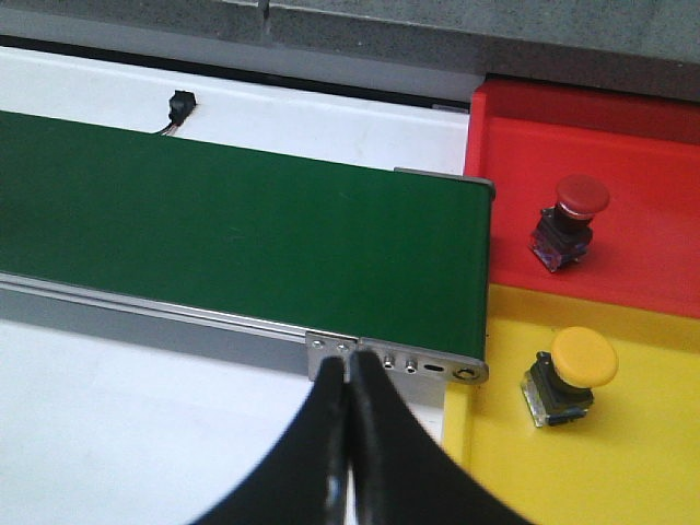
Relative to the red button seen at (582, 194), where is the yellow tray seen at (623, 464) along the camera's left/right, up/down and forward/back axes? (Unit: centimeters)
Right 0.8cm, down 17.9cm, back 4.3cm.
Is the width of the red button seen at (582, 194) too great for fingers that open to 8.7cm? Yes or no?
No.
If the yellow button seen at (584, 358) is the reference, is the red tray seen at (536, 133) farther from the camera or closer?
Farther.
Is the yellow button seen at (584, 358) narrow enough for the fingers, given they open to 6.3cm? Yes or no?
Yes.
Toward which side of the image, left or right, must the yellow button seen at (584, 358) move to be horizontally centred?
Left.
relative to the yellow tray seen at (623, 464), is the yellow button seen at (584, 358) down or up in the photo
Up.
